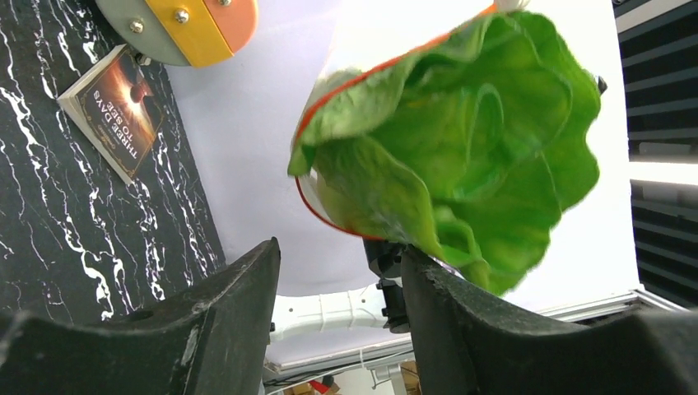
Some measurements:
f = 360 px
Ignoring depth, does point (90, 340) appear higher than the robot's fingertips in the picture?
No
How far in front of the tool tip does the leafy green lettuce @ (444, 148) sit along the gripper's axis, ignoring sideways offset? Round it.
0.03 metres
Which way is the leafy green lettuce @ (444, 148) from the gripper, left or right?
Right
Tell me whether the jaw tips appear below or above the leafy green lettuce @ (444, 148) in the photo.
Below
